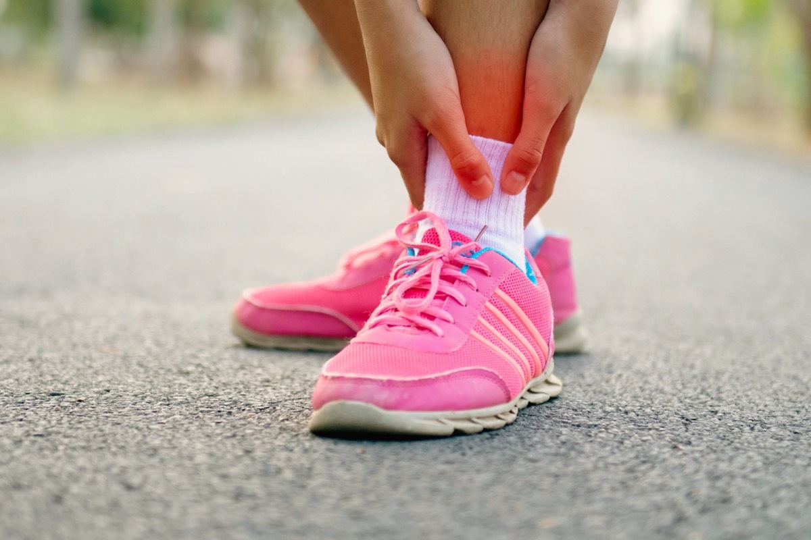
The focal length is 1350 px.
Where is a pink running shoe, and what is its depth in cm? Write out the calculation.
Position in the image: (362, 293)
Endpoints: (234, 311), (572, 284)
Span in pixels = √((572 - 234)² + (311 - 284)²) = 339 px
True span ≈ 28.4 cm
Depth = focal length · true span / span in pixels = 1350 · 28.4 / 339 = 113.1 cm
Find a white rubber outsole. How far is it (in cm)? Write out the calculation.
Position in the image: (430, 419)
Endpoints: (309, 426), (559, 393)
Span in pixels = √((559 - 309)² + (426 - 393)²) = 252 px
True span ≈ 16.0 cm
Depth = focal length · true span / span in pixels = 1350 · 16.0 / 252 = 85.7 cm
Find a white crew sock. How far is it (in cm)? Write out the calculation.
Position in the image: (476, 210)
Endpoints: (429, 137), (523, 268)
Span in pixels = √((523 - 429)² + (268 - 137)²) = 161 px
True span ≈ 11.5 cm
Depth = focal length · true span / span in pixels = 1350 · 11.5 / 161 = 96.4 cm
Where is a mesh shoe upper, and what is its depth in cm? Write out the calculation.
Position in the image: (446, 332)
Endpoints: (313, 397), (543, 285)
Span in pixels = √((543 - 313)² + (397 - 285)²) = 256 px
True span ≈ 17.3 cm
Depth = focal length · true span / span in pixels = 1350 · 17.3 / 256 = 91.2 cm
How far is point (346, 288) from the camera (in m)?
1.12
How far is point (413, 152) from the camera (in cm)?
95.2
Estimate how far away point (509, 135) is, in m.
0.95
